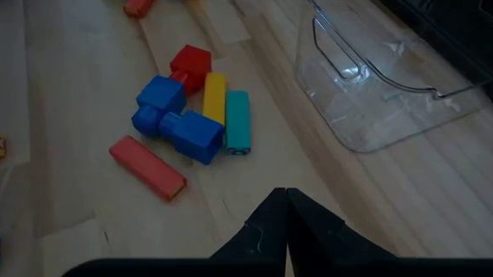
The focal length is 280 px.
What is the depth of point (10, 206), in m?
0.236
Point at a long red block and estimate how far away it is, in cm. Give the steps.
Pixel: (159, 175)
Opposite edges: (139, 177), (156, 155)
Apparent span = sqrt((156 - 139)**2 + (177 - 155)**2) = 28 px
True span ~ 2.4 cm
Distance = focal length * true span / apparent span = 280 * 2.4 / 28 = 24.0 cm
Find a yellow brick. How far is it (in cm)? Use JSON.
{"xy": [217, 82], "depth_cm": 31.4}
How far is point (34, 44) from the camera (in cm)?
34.2
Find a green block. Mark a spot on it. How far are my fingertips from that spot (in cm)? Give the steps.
Where the fingertips would meet: pixel (287, 198), depth ~ 10.9 cm
Green block: pixel (237, 103), depth ~ 30.2 cm
Ahead = object depth - fingertip depth = 30.2 - 10.9 = 19.3 cm
Right of the fingertips ~ -3.5 cm
Down from the fingertips ~ -7.0 cm
Straight-line distance = sqrt(ahead**2 + right**2 + down**2) = sqrt(19.3**2 + (-3.5)**2 + (-7.0)**2) = 20.8 cm
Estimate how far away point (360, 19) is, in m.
0.437
